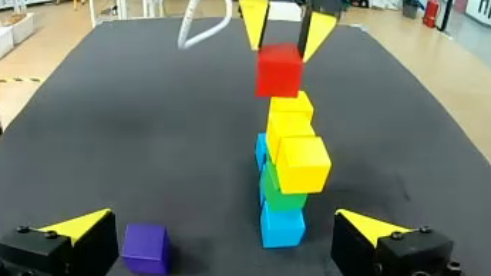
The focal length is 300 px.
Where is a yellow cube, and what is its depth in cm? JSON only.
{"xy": [303, 162], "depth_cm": 19.3}
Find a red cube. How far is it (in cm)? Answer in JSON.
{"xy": [278, 59], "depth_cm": 20.2}
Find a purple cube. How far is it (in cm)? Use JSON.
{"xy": [145, 251], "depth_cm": 19.1}
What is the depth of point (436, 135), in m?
0.36
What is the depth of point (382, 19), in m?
3.63
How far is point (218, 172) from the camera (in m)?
0.30
